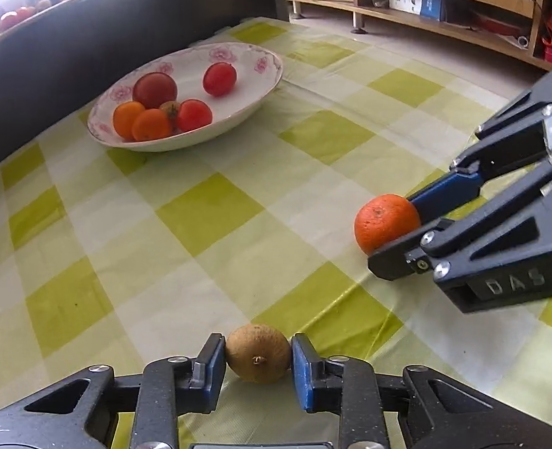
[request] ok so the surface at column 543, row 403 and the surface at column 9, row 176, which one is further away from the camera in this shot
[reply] The surface at column 9, row 176.
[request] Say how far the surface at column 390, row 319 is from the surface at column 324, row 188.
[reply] ~101 millimetres.
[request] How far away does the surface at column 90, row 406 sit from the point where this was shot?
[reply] ~69 millimetres.
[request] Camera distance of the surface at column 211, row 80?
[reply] ~313 millimetres.
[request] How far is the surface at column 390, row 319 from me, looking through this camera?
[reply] ~170 millimetres.
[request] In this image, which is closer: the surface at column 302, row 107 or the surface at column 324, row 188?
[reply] The surface at column 324, row 188.
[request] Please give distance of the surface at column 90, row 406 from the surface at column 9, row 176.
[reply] ~363 millimetres.
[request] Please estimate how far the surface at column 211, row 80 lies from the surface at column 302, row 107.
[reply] ~87 millimetres.
